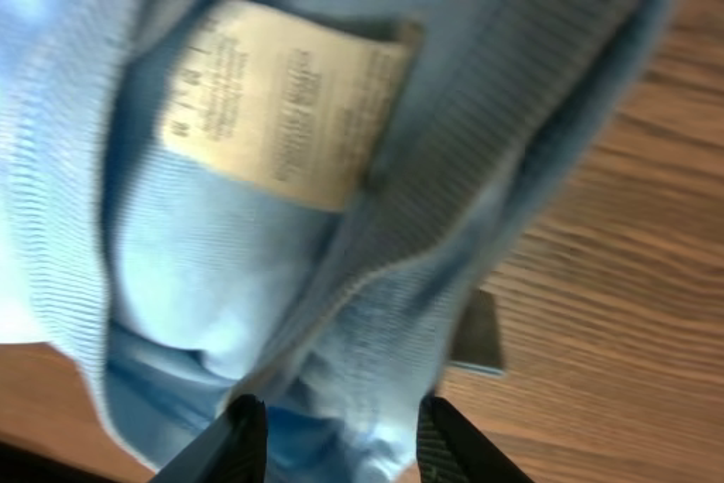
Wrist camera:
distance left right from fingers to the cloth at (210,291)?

29 mm to the left.

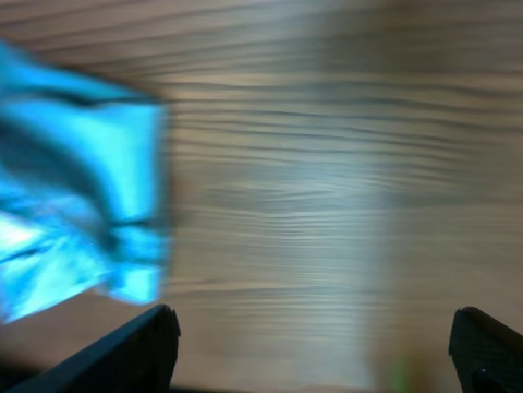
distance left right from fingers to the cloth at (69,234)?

160 mm to the left.

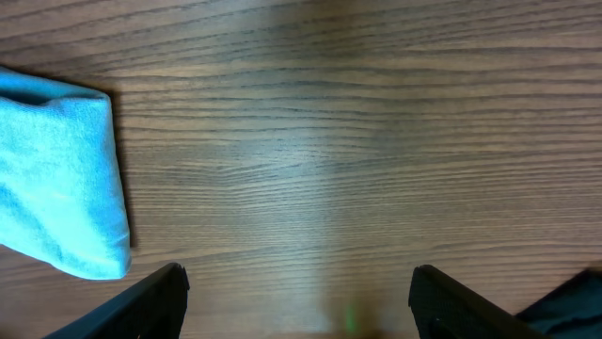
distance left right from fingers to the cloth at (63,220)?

164 mm to the left.

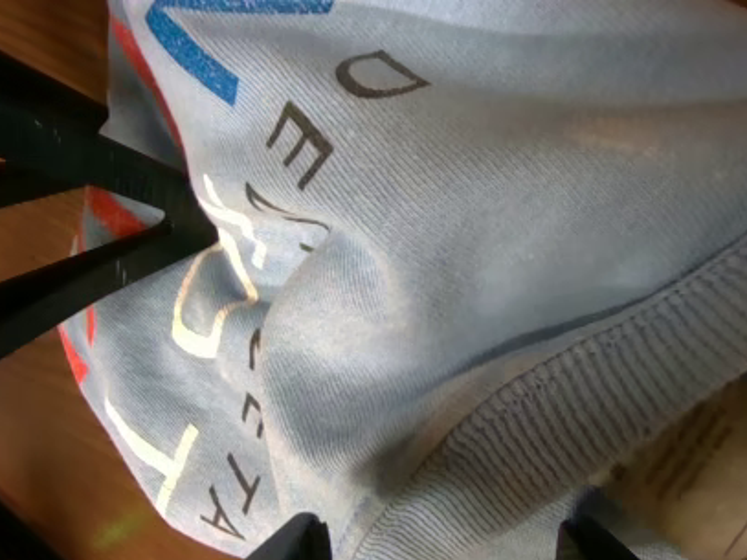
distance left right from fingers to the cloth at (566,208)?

18 mm to the right.

